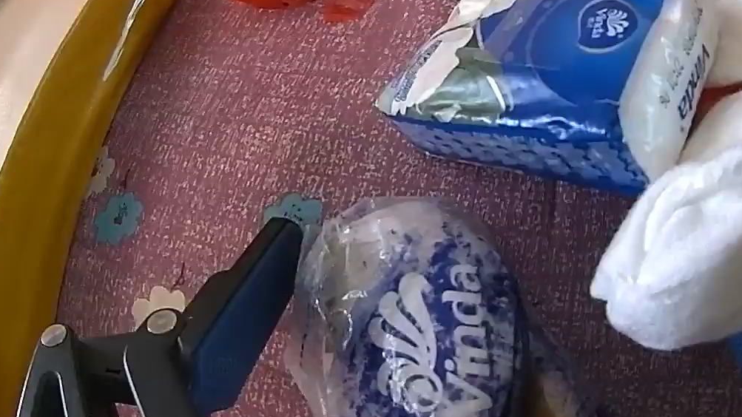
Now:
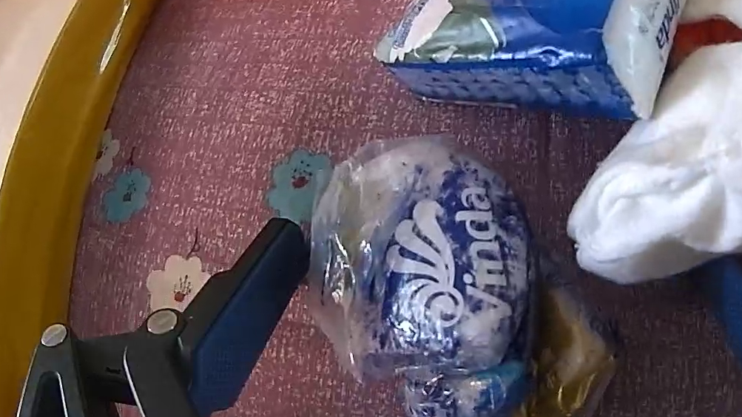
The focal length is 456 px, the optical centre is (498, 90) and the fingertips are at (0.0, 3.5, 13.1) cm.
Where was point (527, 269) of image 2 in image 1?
[513, 356]
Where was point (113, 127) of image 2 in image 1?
[110, 145]
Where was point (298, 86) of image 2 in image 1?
[295, 124]
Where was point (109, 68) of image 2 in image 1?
[111, 79]
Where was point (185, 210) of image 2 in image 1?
[174, 242]
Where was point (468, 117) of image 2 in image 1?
[470, 176]
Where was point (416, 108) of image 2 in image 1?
[417, 161]
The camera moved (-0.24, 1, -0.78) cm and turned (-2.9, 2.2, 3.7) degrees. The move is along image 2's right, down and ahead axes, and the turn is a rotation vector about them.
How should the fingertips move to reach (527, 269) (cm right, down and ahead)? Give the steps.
In image 1: (513, 356)
Lens distortion: too large to triangulate
Estimated depth ≈ 8.1 cm
Right of the camera ≈ 0.5 cm
Down from the camera ≈ 3.4 cm
From the fingertips = (right, down, depth) - fingertips = (0.5, 3.4, 8.1) - (0.0, 3.5, 13.1) = (0.5, -0.1, -5.0) cm
Would closing now pinch that exact spot? maybe
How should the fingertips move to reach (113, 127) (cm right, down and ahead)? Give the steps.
In image 1: (110, 145)
Lens distortion: too large to triangulate
Estimated depth ≈ 12.9 cm
Right of the camera ≈ -14.9 cm
Down from the camera ≈ 1.5 cm
From the fingertips = (right, down, depth) - fingertips = (-14.9, 1.5, 12.9) - (0.0, 3.5, 13.1) = (-14.9, -2.0, -0.2) cm
Would closing now pinch that exact spot? no
